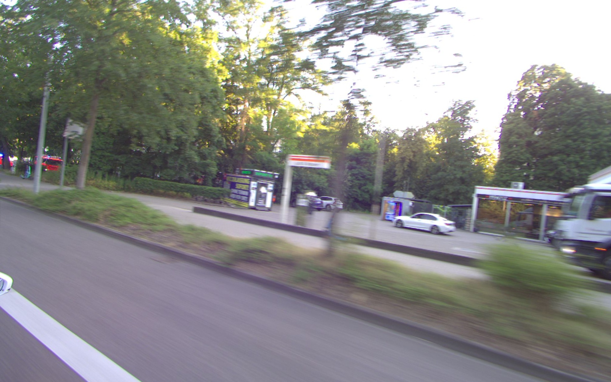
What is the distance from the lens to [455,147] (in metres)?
43.4

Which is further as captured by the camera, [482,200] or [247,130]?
[247,130]

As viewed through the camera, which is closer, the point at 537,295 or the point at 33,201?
the point at 537,295

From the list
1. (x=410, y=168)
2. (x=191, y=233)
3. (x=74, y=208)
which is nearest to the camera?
(x=191, y=233)

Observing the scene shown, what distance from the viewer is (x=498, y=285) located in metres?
5.06

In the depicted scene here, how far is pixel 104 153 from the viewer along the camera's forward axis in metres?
25.3

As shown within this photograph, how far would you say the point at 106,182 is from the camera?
82.2ft

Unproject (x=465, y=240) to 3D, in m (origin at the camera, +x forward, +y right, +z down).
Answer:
(21.21, 10.70, 2.68)

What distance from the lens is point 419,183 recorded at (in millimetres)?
52335

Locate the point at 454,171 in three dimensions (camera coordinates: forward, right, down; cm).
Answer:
(4138, 1948, -351)

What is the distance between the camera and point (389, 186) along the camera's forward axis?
55297 mm

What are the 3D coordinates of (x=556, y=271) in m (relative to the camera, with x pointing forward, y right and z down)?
(4.37, 3.47, 0.96)

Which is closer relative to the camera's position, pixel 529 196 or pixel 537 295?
pixel 537 295

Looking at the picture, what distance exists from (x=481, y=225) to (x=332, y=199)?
27291mm

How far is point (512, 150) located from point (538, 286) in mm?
41824

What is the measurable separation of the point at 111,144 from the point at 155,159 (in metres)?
3.43

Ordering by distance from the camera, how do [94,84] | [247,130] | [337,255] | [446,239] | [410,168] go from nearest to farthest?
[337,255]
[94,84]
[446,239]
[247,130]
[410,168]

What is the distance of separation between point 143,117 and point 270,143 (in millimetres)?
25784

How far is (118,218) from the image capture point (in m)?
9.15

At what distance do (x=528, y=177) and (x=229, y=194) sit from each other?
36542 millimetres

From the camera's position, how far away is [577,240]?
10.9 meters

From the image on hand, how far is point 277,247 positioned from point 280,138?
101 feet

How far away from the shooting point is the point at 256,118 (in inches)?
305
